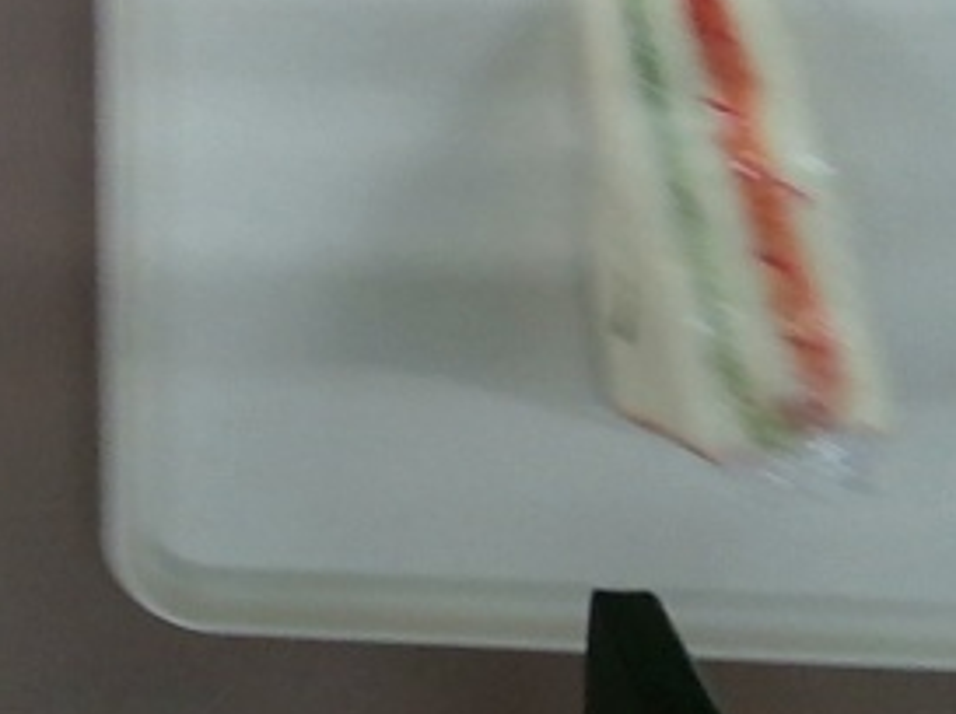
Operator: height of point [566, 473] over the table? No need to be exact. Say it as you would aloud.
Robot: zero centimetres
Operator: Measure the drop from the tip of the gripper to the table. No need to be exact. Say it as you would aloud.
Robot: twenty-five centimetres
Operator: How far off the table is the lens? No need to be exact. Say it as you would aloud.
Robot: thirty-nine centimetres
